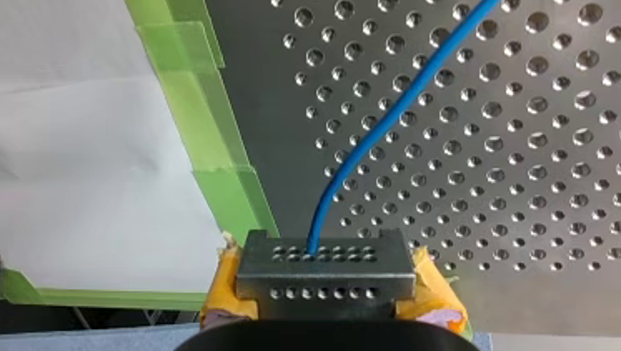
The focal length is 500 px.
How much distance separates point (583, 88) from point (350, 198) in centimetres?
13.7

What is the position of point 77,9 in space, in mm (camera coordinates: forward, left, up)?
(276, 125, 89)

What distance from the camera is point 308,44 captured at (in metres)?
0.250

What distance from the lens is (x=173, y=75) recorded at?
0.284m

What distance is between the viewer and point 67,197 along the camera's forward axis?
1.265 ft

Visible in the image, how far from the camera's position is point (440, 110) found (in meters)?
0.255

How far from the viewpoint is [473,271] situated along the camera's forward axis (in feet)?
1.052

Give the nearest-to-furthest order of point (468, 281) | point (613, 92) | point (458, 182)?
point (613, 92), point (458, 182), point (468, 281)

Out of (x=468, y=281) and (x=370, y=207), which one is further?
(x=468, y=281)

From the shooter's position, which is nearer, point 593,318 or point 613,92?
point 613,92

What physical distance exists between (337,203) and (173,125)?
0.363ft

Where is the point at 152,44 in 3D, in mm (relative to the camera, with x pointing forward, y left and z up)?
(274, 85, 70)

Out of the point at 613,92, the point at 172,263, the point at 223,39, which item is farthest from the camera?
the point at 172,263

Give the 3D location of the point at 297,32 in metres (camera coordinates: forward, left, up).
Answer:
(0.248, 0.006, 0.070)

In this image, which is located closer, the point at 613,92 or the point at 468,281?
the point at 613,92

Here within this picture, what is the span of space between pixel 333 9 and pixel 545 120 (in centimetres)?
11.5

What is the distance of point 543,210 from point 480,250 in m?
0.047

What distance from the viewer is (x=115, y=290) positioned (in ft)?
1.489

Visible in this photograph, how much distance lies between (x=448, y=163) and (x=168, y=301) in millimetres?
290

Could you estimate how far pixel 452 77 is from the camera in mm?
245

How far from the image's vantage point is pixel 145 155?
0.331 meters

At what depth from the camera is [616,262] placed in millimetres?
288

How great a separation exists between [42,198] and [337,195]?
242 millimetres
